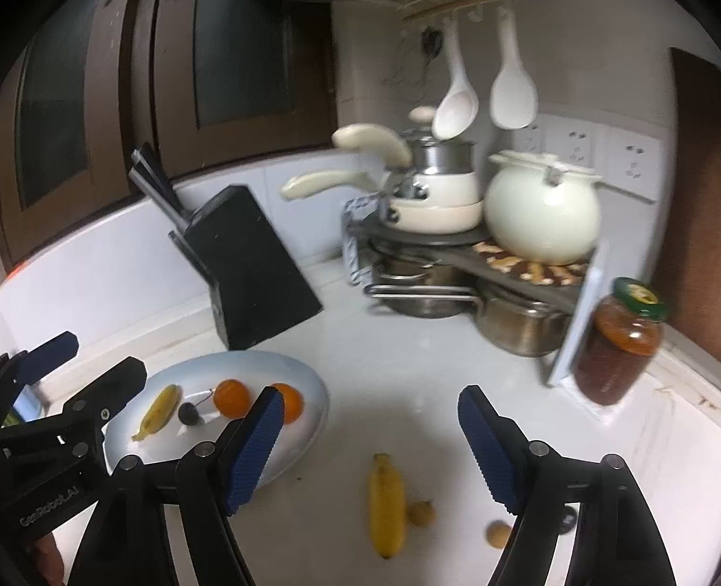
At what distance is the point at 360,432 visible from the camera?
285mm

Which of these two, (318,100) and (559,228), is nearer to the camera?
(559,228)

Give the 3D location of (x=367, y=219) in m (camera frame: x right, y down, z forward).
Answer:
(0.012, -0.127, 0.493)

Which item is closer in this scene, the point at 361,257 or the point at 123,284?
the point at 123,284

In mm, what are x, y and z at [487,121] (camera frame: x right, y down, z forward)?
(222, -313, 421)

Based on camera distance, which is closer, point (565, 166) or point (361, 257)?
point (565, 166)

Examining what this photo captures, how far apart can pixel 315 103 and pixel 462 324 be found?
1.647ft

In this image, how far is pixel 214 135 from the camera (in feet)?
1.358

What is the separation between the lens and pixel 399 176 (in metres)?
0.390

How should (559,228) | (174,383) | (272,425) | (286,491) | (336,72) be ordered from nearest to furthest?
1. (272,425)
2. (286,491)
3. (559,228)
4. (174,383)
5. (336,72)

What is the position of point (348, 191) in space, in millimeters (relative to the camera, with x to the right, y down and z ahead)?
(-24, -195, 540)

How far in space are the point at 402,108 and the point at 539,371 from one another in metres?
0.509

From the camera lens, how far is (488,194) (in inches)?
13.42

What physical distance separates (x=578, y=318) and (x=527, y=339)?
117 millimetres

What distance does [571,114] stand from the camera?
0.287 meters

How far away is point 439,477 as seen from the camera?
229 mm

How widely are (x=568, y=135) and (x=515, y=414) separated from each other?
1.329 ft

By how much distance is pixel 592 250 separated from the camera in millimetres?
286

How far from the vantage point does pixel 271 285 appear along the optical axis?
40.8cm

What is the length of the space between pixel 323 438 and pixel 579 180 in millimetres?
408

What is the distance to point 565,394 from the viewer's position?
288 mm

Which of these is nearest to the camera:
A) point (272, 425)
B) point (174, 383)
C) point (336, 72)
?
point (272, 425)

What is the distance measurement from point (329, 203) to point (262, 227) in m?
0.195
